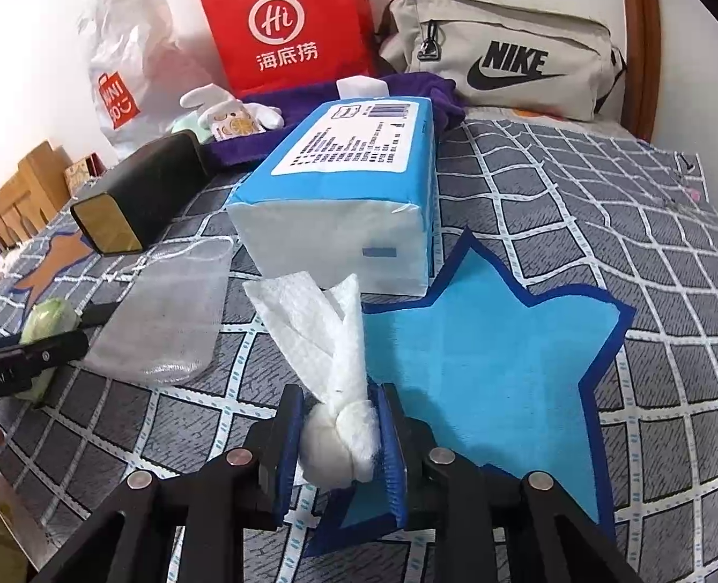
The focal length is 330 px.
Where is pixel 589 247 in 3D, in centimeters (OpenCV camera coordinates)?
(12.6, -2.6, 14.8)

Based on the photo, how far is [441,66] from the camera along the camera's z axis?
14.04 inches

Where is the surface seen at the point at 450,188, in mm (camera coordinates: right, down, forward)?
(66, -74, 223)

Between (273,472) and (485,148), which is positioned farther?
(485,148)

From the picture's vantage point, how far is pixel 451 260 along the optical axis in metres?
0.172

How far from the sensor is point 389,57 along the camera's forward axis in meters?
0.389

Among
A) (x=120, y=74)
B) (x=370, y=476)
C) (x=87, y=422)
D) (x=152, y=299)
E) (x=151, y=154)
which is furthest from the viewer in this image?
(x=120, y=74)

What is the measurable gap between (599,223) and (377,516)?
0.675 ft

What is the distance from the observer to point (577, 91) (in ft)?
1.050

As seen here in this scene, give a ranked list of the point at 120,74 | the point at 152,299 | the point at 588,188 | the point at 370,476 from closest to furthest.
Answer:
1. the point at 370,476
2. the point at 152,299
3. the point at 588,188
4. the point at 120,74

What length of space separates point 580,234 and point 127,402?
264 millimetres

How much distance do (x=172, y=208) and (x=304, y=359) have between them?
0.728 feet

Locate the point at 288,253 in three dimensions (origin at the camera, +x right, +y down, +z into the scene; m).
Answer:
(-0.033, -0.018, 0.156)

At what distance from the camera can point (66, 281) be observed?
227 mm

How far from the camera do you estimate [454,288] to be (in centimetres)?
15.7

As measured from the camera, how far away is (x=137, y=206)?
0.215m

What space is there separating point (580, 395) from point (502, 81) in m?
0.410

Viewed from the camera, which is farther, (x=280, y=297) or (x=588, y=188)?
(x=588, y=188)

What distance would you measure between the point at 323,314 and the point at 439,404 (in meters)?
0.058

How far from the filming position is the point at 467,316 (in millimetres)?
143

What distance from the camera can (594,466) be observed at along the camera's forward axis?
84mm

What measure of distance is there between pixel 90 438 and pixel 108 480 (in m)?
0.031
